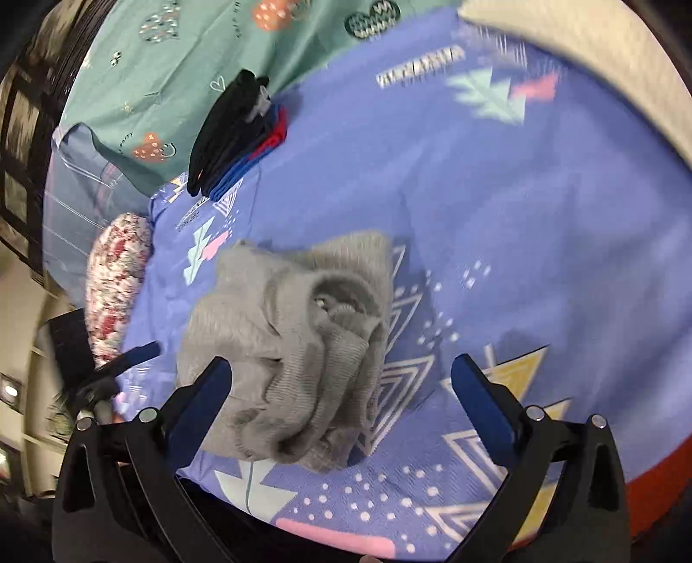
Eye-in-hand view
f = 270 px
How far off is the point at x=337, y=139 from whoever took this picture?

36.3cm.

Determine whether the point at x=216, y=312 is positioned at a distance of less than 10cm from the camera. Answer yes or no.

No.

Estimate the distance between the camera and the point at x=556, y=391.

10.5cm.

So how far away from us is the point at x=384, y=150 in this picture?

29.8cm.

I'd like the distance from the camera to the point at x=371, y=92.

36.4cm.

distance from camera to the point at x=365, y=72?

38.7cm.

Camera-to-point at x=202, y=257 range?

47.5cm.

